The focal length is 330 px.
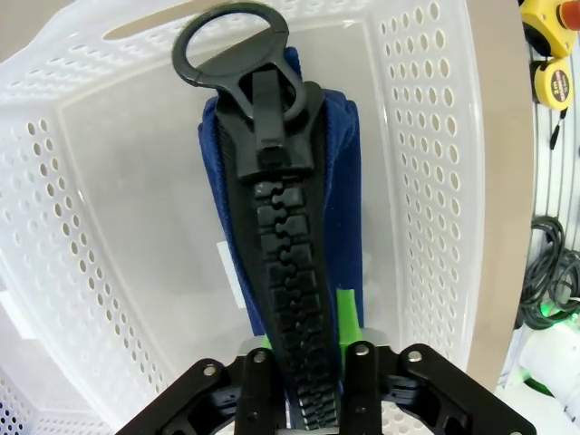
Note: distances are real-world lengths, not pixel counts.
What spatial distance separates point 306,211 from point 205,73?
54 mm

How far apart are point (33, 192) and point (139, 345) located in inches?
5.03

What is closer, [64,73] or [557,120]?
[64,73]

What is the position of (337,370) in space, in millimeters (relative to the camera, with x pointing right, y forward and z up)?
(15, 98, -47)

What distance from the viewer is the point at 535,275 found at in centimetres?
40.5

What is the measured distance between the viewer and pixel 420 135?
0.473ft

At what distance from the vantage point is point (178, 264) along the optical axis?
19.7 cm

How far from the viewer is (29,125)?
5.04 inches

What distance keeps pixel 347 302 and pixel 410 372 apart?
0.143 feet

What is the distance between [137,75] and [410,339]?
0.248 metres

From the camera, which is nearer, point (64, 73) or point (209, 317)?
point (64, 73)

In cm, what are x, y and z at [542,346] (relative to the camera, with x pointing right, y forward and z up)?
(44.6, 43.4, -21.9)

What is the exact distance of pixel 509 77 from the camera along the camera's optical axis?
17.2 cm

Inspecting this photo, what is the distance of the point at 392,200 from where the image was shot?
0.634 ft

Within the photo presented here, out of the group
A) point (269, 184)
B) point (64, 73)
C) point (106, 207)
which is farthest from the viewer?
point (106, 207)

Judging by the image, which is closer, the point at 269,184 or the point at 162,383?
the point at 269,184

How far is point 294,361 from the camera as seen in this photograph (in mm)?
95

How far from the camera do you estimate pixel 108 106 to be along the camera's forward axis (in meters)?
0.155

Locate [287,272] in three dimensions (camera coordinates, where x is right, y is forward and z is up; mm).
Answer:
(-1, 88, -13)

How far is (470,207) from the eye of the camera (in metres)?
0.122

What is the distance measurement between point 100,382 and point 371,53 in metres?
0.241

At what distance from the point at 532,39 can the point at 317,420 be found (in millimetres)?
432

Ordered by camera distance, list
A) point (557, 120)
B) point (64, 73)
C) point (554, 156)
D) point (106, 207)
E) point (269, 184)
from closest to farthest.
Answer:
1. point (269, 184)
2. point (64, 73)
3. point (106, 207)
4. point (557, 120)
5. point (554, 156)
